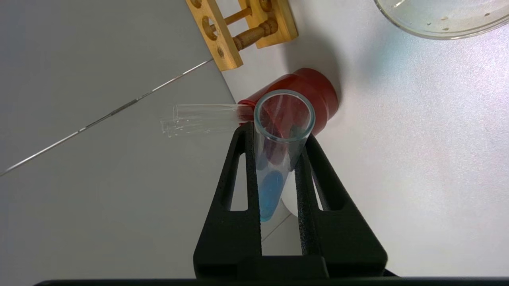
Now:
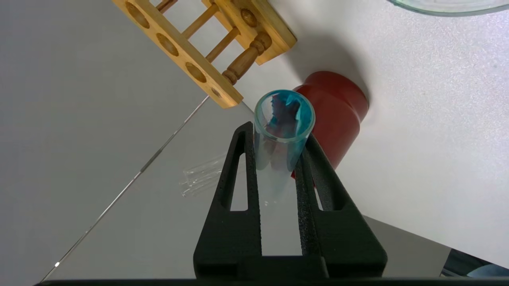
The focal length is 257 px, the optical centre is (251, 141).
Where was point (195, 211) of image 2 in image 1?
[151, 170]
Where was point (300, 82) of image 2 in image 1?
[287, 73]
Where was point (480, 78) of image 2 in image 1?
[422, 101]
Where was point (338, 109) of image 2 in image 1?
[315, 101]
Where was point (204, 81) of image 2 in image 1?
[214, 39]
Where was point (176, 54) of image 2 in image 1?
[198, 6]
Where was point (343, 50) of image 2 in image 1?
[333, 54]
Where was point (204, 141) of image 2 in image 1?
[180, 106]
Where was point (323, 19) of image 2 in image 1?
[326, 23]
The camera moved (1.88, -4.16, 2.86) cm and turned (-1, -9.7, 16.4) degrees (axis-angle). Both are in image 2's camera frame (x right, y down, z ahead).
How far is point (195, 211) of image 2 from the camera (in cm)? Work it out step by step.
In image 1: (151, 170)
Lens distortion: small
Without the rotation = (151, 170) rotated by (1, 9.7, -16.4) degrees = (209, 184)
Disparity in y = 184 - 211 = -27 px
Pixels from centre = 184 - 141 = 43 px
Depth = (focal length · move down - pixels from centre · move ahead) / disparity = (257 · (-4.16) - 43 · 2.86) / (-27) = (-1069.12 - 122.98) / (-27) = -1192.1 / (-27) = 44.2 cm
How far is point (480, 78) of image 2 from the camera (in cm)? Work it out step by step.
In image 1: (422, 101)
Lens distortion: small
Without the rotation = (422, 101) rotated by (1, 9.7, -16.4) degrees = (471, 30)
Disparity in y = 30 - 78 = -48 px
Pixels from centre = 30 - 141 = -111 px
Depth = (focal length · move down - pixels from centre · move ahead) / disparity = (257 · (-4.16) - (-111) · 2.86) / (-48) = (-1069.12 - (-317.46)) / (-48) = -751.66 / (-48) = 15.7 cm
